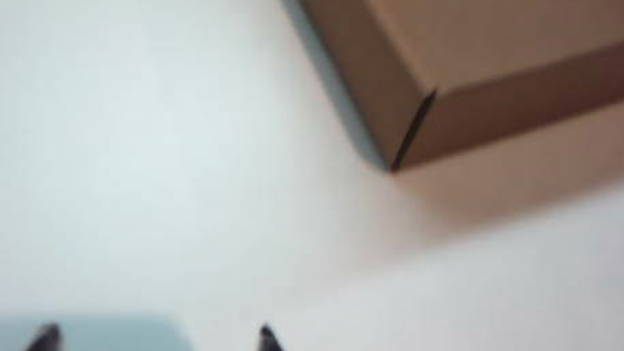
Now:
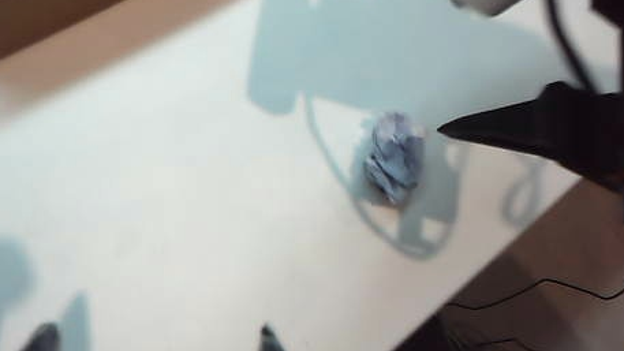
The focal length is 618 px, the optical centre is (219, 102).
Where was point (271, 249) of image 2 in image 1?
out of view
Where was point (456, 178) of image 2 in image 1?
out of view
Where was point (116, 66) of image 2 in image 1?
[575, 202]
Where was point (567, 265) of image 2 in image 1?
out of view
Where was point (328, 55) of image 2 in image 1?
out of view
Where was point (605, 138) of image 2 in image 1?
out of view
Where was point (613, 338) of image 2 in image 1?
out of view
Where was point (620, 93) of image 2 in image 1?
out of view
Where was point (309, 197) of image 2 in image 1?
out of view
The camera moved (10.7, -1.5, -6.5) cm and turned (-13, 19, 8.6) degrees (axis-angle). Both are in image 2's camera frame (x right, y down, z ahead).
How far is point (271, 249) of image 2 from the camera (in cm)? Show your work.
Match in image 1: out of view, so can't triangulate
Depth by eye: about 32.6 cm
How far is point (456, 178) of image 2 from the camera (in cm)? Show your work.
Match in image 1: out of view, so can't triangulate
Depth by eye: about 36.0 cm
